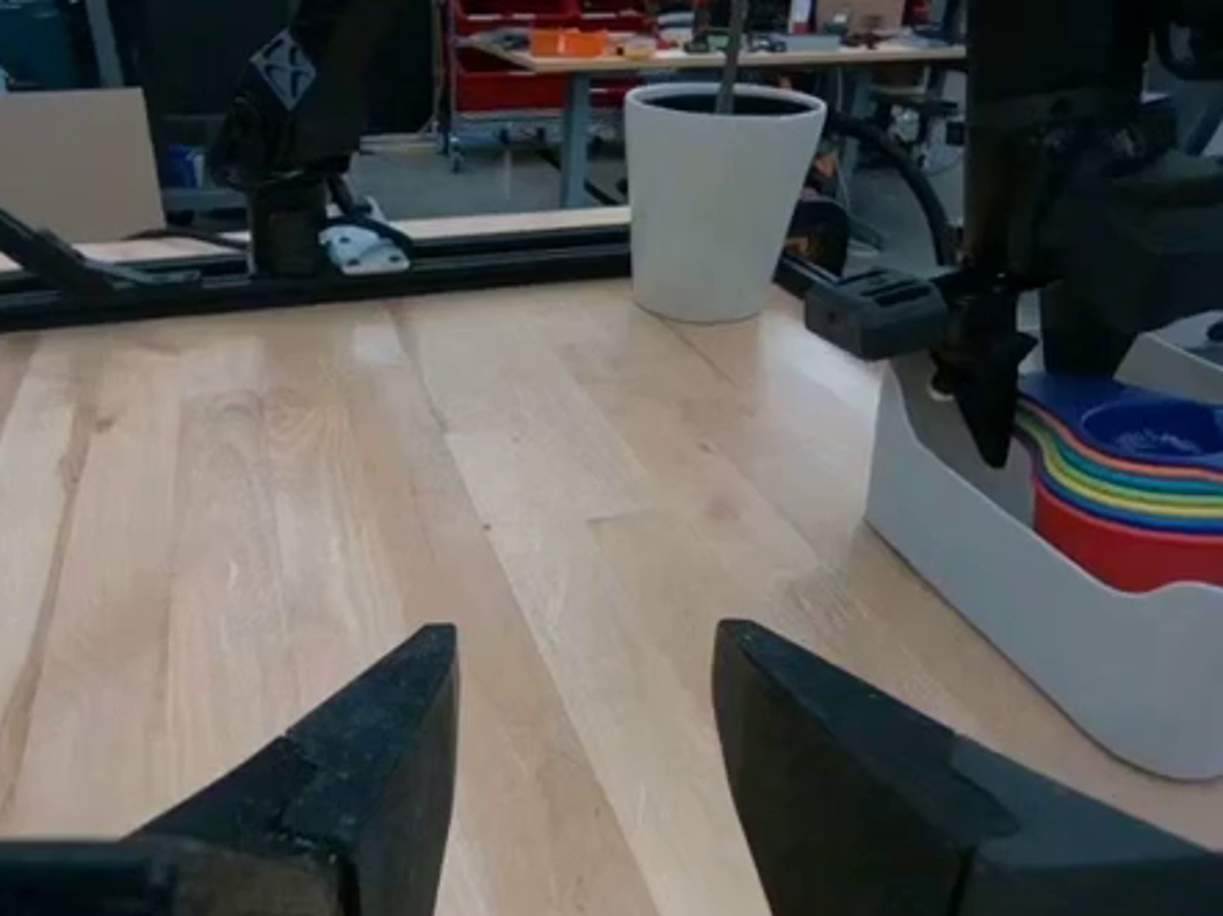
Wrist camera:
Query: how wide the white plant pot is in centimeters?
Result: Close to 10.5 centimetres.
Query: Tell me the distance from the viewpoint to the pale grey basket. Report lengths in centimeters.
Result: Around 27.3 centimetres.
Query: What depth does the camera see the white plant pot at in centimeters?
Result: It's 55.5 centimetres away.
